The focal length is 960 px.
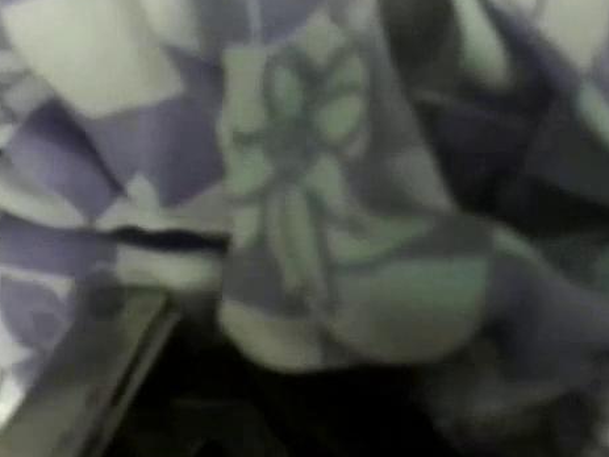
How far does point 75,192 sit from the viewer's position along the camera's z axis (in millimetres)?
118

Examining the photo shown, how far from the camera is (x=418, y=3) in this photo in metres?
0.109

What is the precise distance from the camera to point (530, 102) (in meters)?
0.107

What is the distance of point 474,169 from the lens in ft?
0.363

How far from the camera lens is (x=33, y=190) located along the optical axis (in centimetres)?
11.9

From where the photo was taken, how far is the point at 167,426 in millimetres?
106

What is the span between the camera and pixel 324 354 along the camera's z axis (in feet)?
0.343

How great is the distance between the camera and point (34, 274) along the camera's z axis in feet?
0.402

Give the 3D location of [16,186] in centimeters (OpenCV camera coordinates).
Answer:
(-3.5, -0.5, 12.0)

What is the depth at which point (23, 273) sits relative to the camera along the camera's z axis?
123 millimetres
